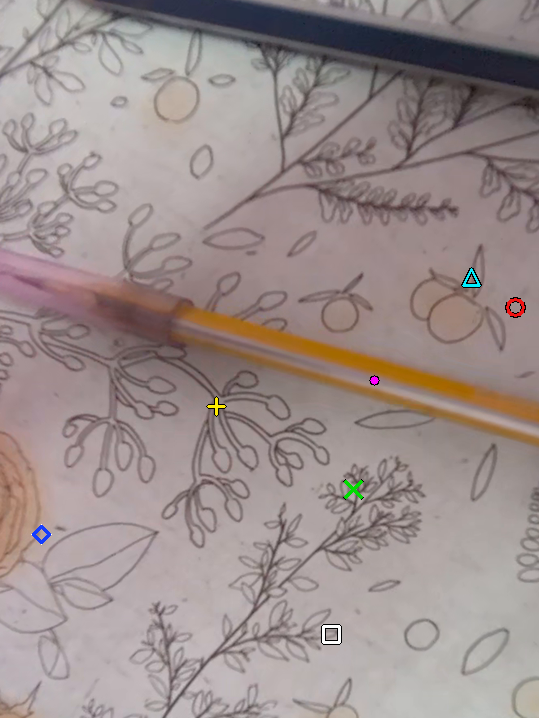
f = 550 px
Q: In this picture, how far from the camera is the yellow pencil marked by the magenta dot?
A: 10.6 cm
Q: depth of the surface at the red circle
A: 10.2 cm
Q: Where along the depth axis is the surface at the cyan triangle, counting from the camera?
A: 10.5 cm
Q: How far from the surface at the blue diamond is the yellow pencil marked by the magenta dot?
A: 7.4 cm
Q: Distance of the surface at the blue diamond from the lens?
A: 11.9 cm
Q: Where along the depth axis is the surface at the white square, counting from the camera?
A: 9.9 cm
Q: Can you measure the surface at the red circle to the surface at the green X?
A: 4.4 cm
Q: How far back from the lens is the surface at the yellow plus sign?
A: 11.4 cm
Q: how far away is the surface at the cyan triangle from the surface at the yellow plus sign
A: 5.2 cm
